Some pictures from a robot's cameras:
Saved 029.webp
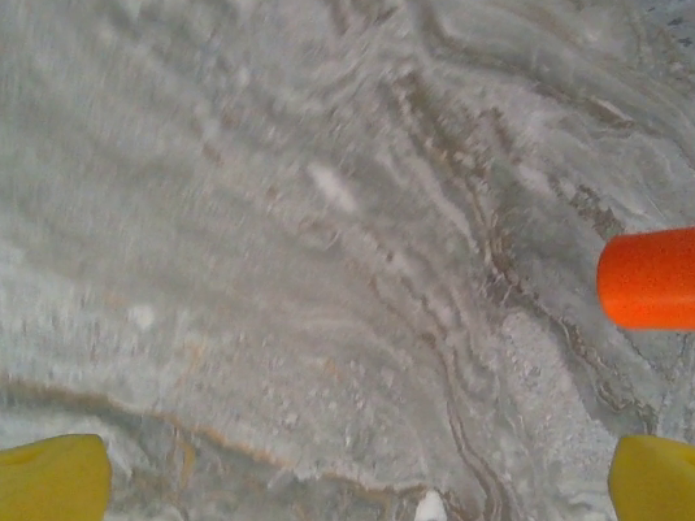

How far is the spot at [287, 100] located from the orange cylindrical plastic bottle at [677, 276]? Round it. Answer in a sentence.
I get 21 cm.
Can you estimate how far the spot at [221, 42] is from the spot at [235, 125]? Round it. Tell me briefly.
Roughly 4 cm.
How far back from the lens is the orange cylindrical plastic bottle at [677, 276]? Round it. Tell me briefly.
Roughly 24 cm.
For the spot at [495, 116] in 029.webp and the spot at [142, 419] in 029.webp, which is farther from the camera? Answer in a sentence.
The spot at [495, 116] in 029.webp is more distant.
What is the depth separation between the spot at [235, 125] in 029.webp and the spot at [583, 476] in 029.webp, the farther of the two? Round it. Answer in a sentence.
My estimate is 8 cm.
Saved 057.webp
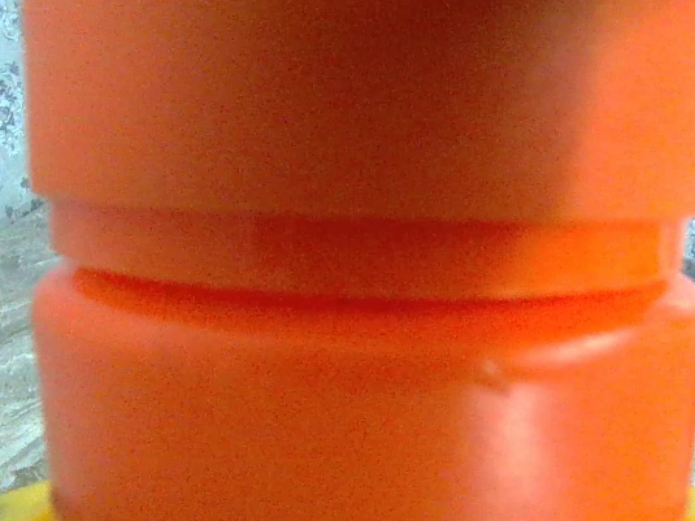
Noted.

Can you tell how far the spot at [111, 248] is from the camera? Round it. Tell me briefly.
Roughly 5 cm from the viewpoint.
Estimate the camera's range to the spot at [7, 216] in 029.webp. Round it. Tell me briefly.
Somewhere near 20 cm.
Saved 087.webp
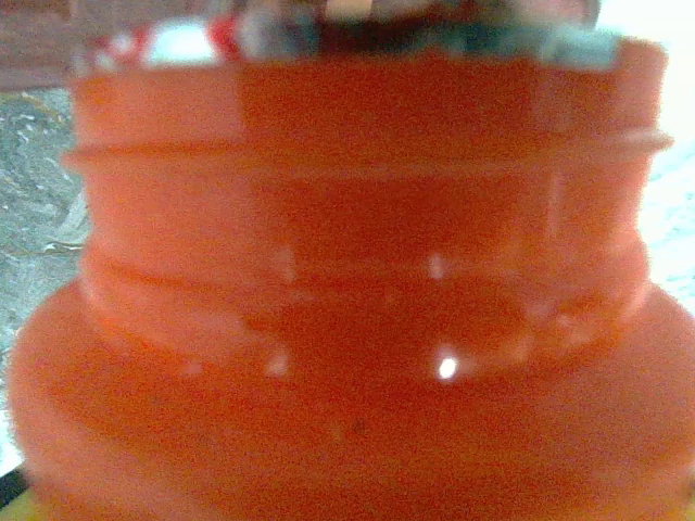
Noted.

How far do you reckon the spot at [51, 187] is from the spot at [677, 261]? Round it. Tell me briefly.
14 cm or so.
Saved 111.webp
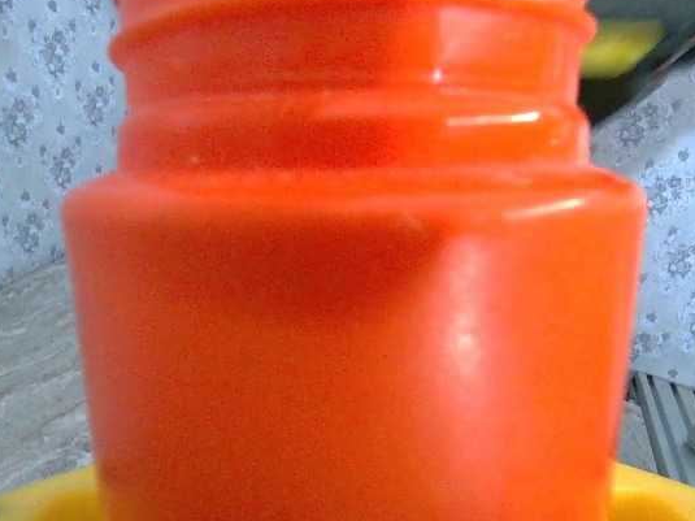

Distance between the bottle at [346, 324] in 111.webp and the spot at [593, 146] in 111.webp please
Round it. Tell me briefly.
Roughly 61 cm.
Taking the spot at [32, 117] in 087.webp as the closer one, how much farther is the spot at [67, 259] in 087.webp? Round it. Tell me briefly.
By about 3 cm.
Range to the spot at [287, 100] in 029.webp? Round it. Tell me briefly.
Somewhere near 27 cm.
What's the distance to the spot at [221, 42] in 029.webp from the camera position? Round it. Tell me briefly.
Maybe 25 cm.
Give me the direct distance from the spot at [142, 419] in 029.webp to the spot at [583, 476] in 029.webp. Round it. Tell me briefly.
Estimated: 28 cm.
